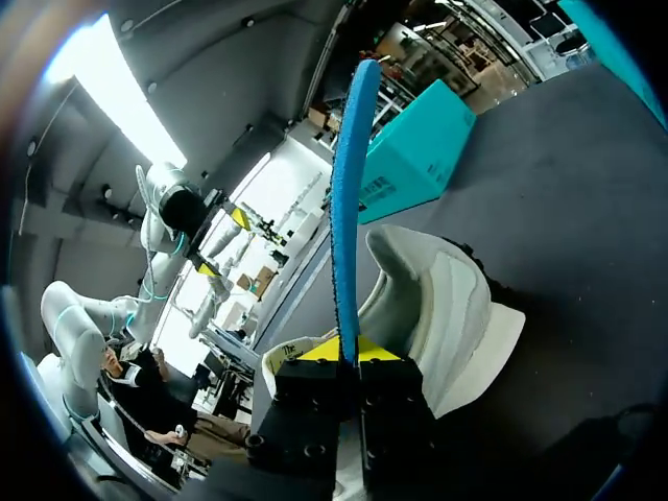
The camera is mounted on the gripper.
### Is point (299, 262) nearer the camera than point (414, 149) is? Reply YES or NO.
NO.

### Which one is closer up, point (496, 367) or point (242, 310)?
Point (496, 367).

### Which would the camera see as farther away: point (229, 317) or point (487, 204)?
Point (229, 317).

